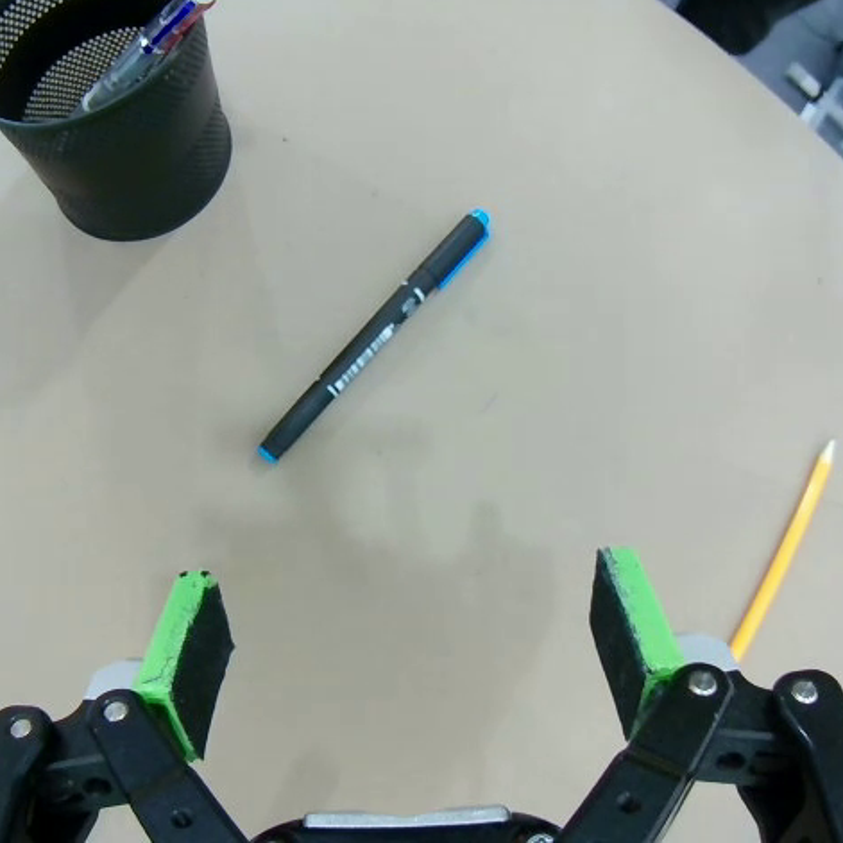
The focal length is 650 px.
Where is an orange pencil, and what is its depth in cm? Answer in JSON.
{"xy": [783, 548], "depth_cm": 26.7}
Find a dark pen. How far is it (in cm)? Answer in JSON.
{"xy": [374, 339], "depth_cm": 24.5}
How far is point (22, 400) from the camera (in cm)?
23.1
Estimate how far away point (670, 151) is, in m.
0.282
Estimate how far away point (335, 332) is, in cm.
25.2
